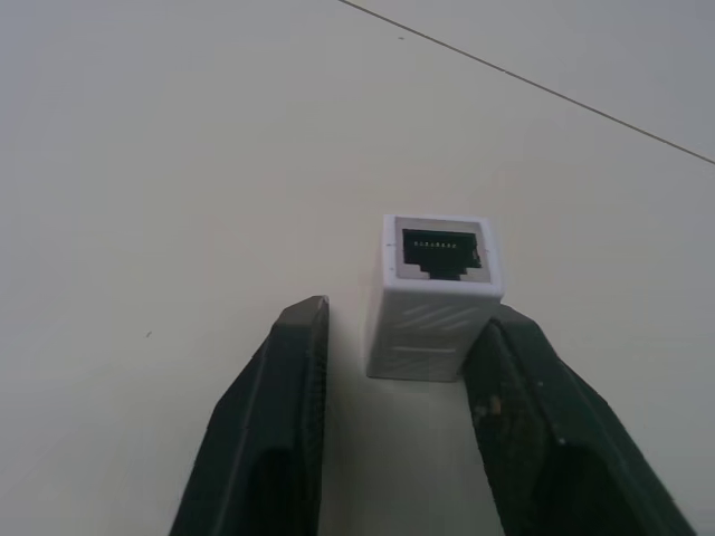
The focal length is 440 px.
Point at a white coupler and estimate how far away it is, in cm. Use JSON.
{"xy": [439, 294], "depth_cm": 7.2}
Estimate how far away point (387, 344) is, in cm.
8.7
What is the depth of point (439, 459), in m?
0.09
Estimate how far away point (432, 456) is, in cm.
8.6
